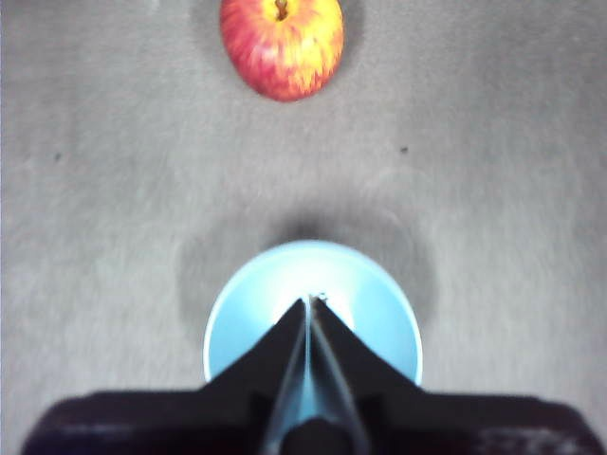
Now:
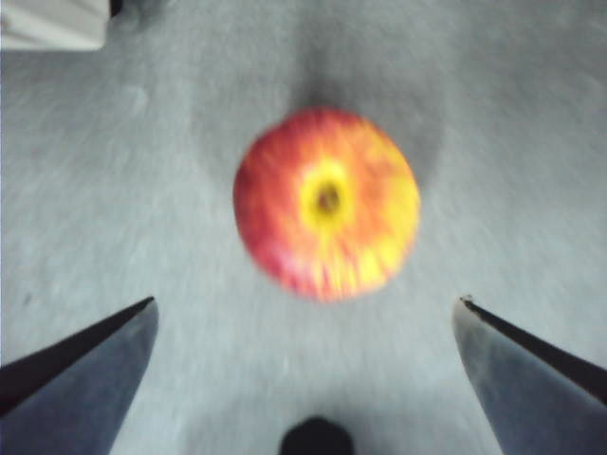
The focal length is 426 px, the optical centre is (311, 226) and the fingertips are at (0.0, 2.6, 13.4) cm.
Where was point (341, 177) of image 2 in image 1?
out of view
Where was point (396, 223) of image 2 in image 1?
[325, 11]
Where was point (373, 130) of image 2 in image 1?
out of view
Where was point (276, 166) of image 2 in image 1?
out of view
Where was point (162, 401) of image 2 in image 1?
[163, 228]
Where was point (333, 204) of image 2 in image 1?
[285, 10]
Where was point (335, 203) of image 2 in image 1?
[285, 6]
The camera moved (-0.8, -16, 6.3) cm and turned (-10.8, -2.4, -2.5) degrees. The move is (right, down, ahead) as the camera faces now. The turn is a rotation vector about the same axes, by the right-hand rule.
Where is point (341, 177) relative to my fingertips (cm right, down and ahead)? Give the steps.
Same point in image 1: out of view, so can't triangulate
Depth ≈ 15.3 cm
Right of the camera = (x - centre x) · depth / focal length = (341 - 311) · 15.3 / 426 = 1.1 cm
Down from the camera = (y - centre y) · depth / focal length = (177 - 226) · 15.3 / 426 = -1.8 cm
Offset = (right, down, depth) - fingertips = (1.1, -1.8, 15.3) - (0.0, 2.6, 13.4) = (1.1, -4.4, 1.9) cm
Is that point where the fingertips would close? no
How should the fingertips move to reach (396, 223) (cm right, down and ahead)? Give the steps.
Same point in image 1: (325, 11)
Lens distortion: small
With the camera's turn undone = (325, 11) rotated by (10.8, 2.4, 2.5) degrees = (358, -101)
Disparity in y = -101 - 223 = -324 px
Pixels from centre = -101 - 226 = -327 px
Depth = (focal length · move down - pixels from centre · move ahead) / disparity = (426 · (-16) - (-327) · 6.3) / (-324) = (-6816 - (-2060.1)) / (-324) = -4755.9 / (-324) = 14.7 cm
Right of the camera = (x - centre x) · depth / focal length = (396 - 311) · 14.7 / 426 = 2.9 cm
Down from the camera = (y - centre y) · depth / focal length = (223 - 226) · 14.7 / 426 = -0.1 cm
Offset = (right, down, depth) - fingertips = (2.9, -0.1, 14.7) - (0.0, 2.6, 13.4) = (2.9, -2.7, 1.3) cm
Is that point where the fingertips would close? no
